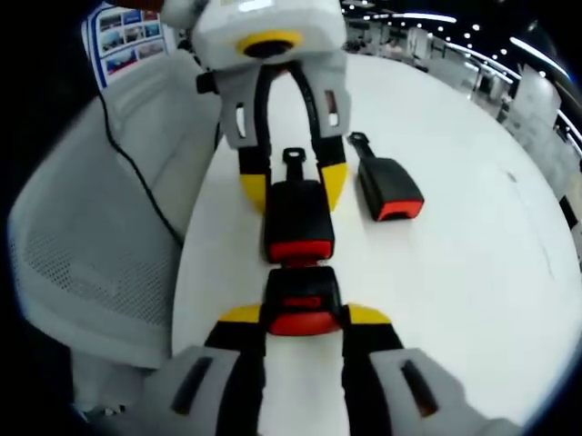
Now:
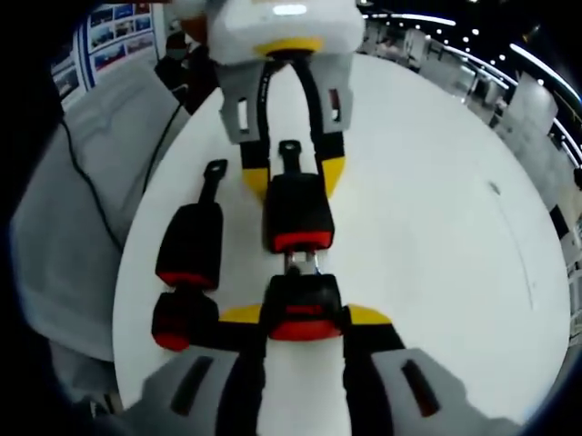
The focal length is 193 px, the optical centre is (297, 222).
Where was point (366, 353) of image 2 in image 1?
on the gripper
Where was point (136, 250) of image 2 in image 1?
[209, 232]
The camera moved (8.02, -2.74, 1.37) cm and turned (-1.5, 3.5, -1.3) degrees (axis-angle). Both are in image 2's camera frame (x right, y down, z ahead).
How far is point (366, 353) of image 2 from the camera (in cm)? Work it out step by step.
In image 1: it moves with the camera, so can't triangulate
Depth by eye: about 6.0 cm
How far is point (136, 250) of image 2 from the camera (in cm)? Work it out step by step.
In image 1: (209, 232)
Lens distortion: too large to triangulate
Depth by eye: about 15.7 cm
